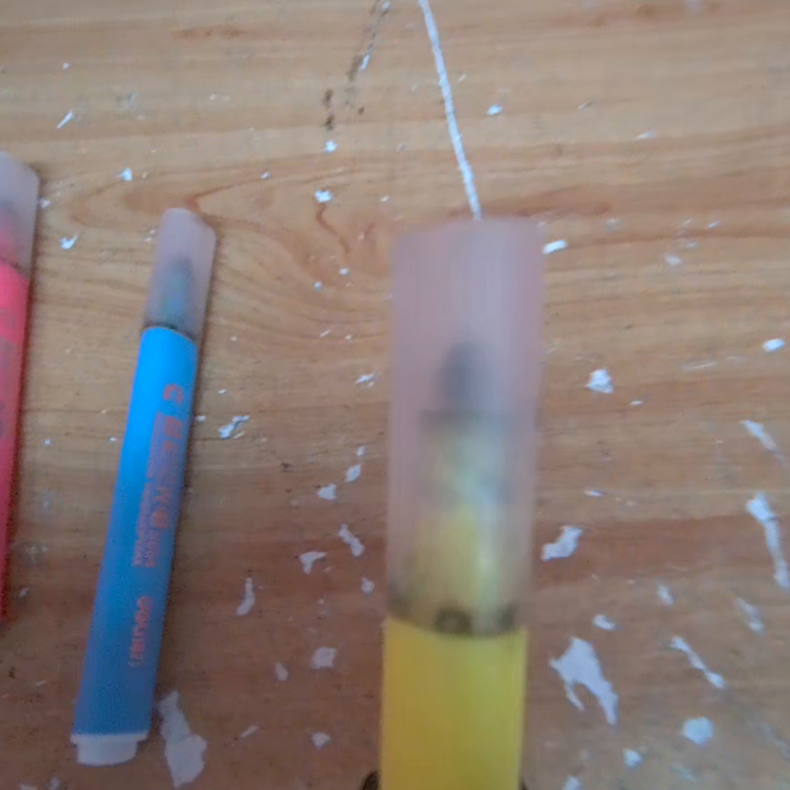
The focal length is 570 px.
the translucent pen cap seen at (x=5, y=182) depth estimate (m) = 0.169
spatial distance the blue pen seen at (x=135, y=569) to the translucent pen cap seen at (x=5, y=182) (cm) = 12.2
